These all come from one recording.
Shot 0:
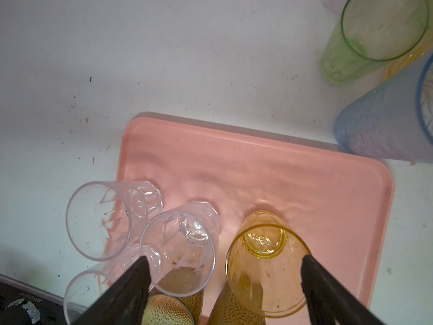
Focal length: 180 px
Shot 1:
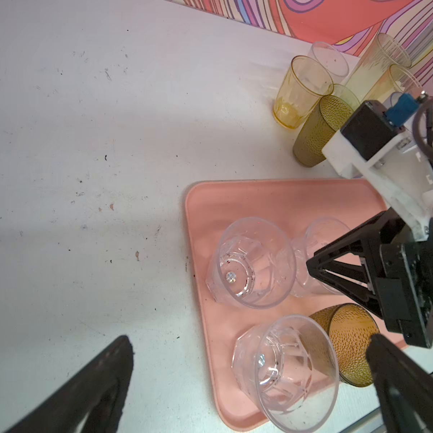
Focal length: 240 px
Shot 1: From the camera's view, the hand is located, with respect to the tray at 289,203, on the left.
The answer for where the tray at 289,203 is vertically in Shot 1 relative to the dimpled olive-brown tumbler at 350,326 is up.
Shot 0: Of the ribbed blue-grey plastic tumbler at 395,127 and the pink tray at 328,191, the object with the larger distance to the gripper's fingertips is the pink tray.
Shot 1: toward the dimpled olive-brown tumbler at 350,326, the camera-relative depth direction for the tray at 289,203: closer
